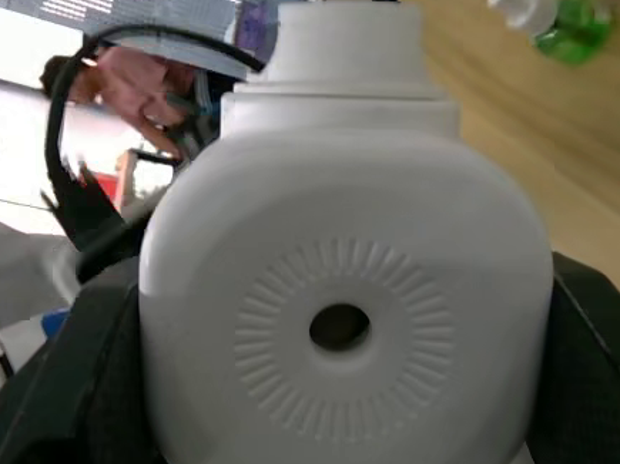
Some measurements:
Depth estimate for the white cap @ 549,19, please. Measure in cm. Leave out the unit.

35.9

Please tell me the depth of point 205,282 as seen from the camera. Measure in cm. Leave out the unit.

7.2

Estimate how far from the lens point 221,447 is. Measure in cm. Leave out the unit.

7.9

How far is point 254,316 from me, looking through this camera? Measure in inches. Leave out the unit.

2.9

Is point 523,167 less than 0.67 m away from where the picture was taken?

Yep

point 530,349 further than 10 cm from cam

Nope

